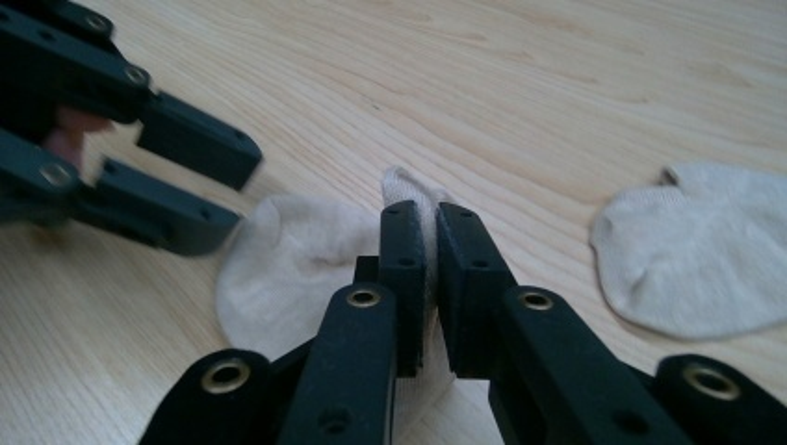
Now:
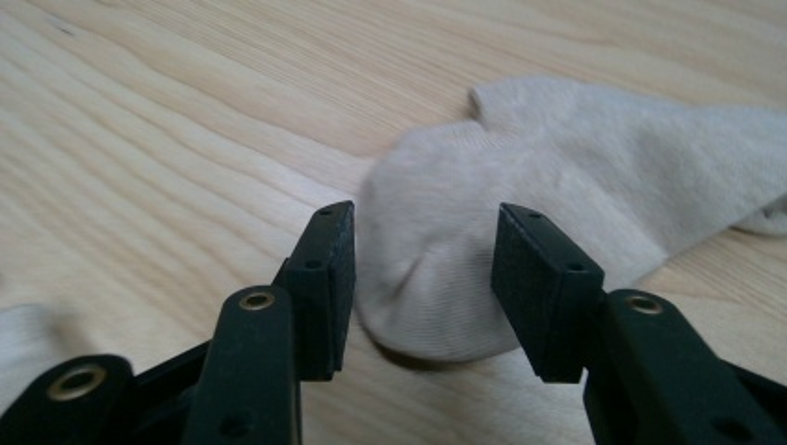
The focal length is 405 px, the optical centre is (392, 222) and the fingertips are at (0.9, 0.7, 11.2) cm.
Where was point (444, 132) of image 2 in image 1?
[654, 192]
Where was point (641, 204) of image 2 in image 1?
out of view
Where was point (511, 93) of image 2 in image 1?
[697, 172]
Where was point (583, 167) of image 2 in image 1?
[761, 226]
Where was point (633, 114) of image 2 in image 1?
out of view
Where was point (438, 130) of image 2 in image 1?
[650, 191]
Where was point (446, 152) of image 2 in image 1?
[658, 205]
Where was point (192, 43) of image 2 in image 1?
[456, 120]
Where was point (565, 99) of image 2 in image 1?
[740, 179]
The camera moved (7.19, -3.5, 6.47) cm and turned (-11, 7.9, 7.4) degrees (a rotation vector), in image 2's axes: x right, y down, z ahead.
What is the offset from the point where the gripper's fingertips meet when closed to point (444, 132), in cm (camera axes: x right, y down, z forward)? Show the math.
Same point in image 1: (654, 192)
Lens distortion: small
With the camera's turn undone = (654, 192) rotated by (11, -7.9, -7.4) degrees = (579, 88)
Shift in x = 579 - 444 = 135 px
Pixels from centre = 579 - 392 = 187 px
Depth = (focal length * move right - pixels from centre * move ahead) / shift = (405 * 7.19 - 187 * 6.47) / 135 = (2911.95 - 1209.89) / 135 = 1702.06 / 135 = 12.6 cm
Right of the camera = (x - centre x) * depth / focal length = (444 - 392) * 12.6 / 405 = 1.6 cm
Down from the camera = (y - centre y) * depth / focal length = (132 - 222) * 12.6 / 405 = -2.8 cm
From the fingertips = (right, down, depth) - fingertips = (1.6, -2.8, 12.6) - (0.9, 0.7, 11.2) = (0.7, -3.5, 1.4) cm
Between the fingers? no
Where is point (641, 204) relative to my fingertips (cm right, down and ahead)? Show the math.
Same point in image 1: out of view, so can't triangulate
Depth ~ 11.8 cm
Right of the camera = (x - centre x) * depth / focal length = (641 - 392) * 11.8 / 405 = 7.3 cm
Down from the camera = (y - centre y) * depth / focal length = (204 - 222) * 11.8 / 405 = -0.5 cm
From the fingertips = (right, down, depth) - fingertips = (7.3, -0.5, 11.8) - (0.9, 0.7, 11.2) = (6.4, -1.2, 0.6) cm
Between the fingers? no
